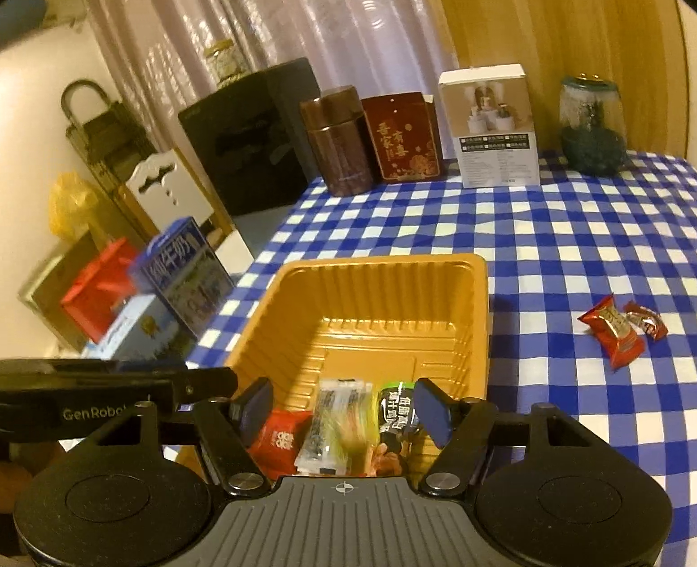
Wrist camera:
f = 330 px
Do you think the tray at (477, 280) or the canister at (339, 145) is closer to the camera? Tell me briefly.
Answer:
The tray is nearer.
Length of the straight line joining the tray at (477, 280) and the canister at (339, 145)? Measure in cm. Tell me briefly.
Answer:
Around 39.3 cm.
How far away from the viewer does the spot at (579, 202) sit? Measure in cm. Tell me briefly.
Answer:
Depth: 40.0 cm.
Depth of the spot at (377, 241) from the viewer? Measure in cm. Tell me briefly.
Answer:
About 47.6 cm.
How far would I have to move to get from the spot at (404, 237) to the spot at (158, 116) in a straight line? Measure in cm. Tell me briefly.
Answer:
Just about 196.5 cm.
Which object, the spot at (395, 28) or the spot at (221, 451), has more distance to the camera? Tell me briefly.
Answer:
The spot at (395, 28) is the farther one.
